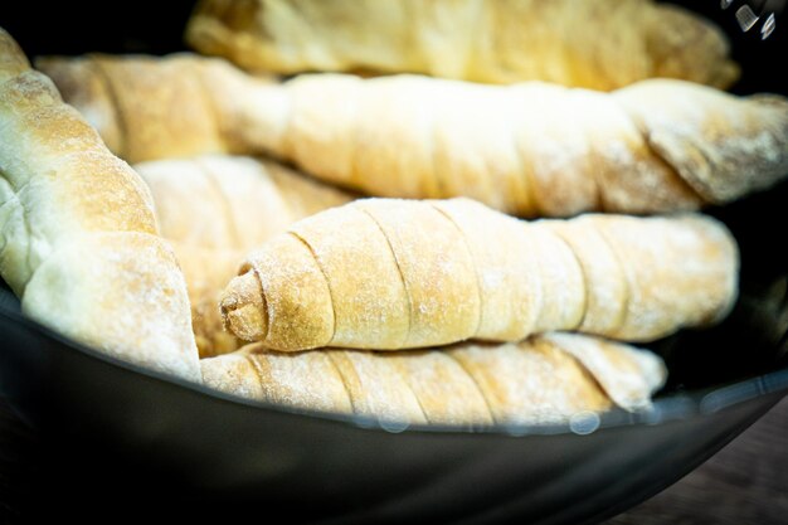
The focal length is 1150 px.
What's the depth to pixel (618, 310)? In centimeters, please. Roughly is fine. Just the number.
32

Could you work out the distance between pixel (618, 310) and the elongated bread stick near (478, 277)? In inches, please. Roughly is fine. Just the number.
2

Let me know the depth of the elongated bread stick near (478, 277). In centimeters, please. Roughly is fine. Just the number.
29

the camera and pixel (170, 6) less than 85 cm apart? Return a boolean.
true

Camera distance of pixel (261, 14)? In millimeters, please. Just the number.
365

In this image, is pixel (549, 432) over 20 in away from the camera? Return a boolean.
false

